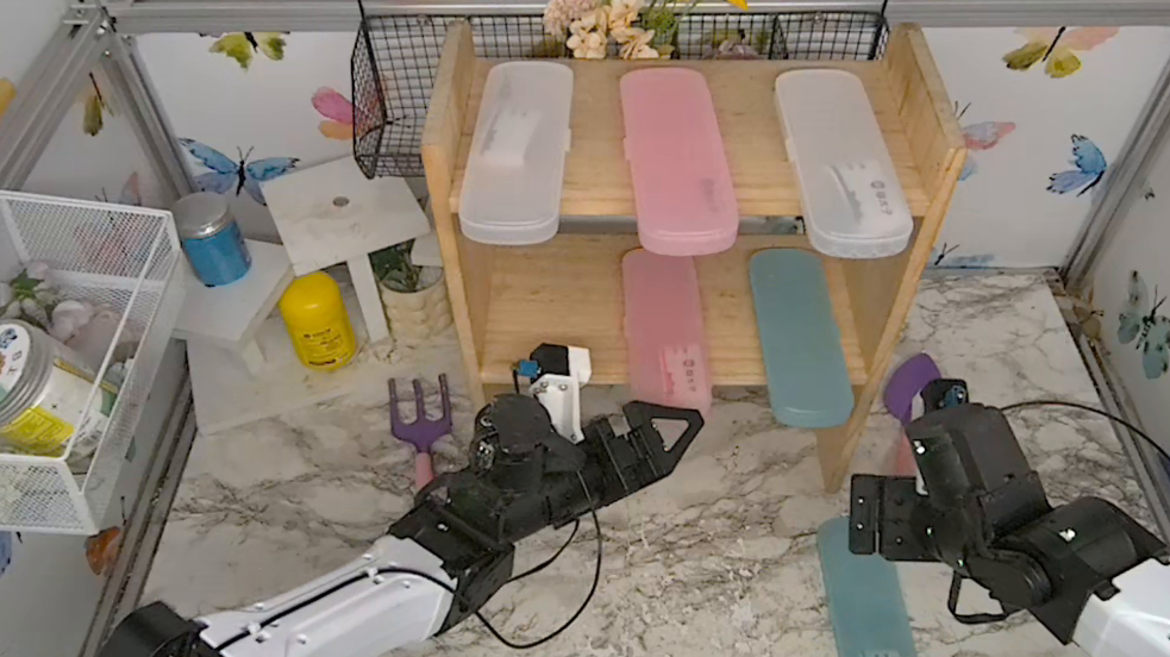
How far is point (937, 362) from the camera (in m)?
1.134
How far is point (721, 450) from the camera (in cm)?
106.0
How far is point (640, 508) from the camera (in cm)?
101.0
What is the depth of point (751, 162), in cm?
71.9
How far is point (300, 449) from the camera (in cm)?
106.3
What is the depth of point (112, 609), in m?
0.981
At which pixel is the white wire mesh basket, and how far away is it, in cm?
(26, 396), 63.7 cm
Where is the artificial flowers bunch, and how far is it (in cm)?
(604, 20), 82.9 cm
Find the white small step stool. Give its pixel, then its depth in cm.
(304, 312), 103.8 cm
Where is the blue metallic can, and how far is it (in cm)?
(213, 244), 97.3 cm
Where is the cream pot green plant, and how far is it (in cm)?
(395, 270), 107.8 cm
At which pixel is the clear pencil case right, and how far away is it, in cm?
(850, 191), 67.1 cm
